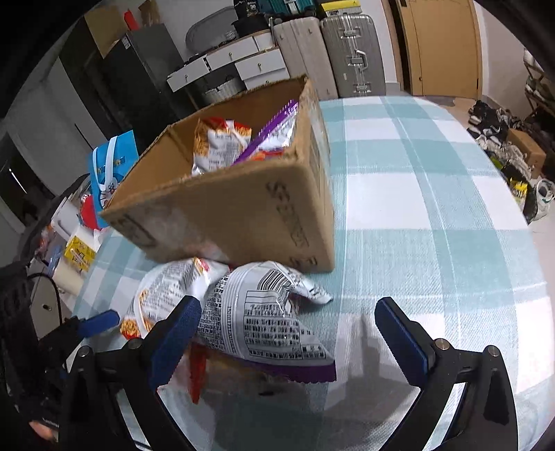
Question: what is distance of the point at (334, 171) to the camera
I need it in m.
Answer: 0.225

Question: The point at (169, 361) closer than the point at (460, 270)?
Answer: yep

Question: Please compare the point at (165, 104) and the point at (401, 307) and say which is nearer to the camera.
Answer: point at (401, 307)

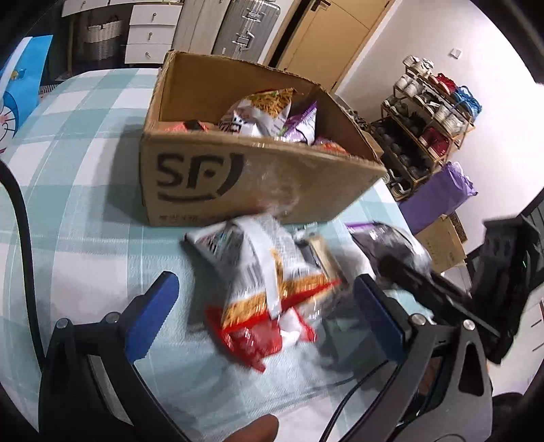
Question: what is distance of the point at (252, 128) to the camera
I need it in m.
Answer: 0.172

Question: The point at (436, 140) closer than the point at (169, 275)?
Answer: nope

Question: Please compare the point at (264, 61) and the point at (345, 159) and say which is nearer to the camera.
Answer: point at (345, 159)

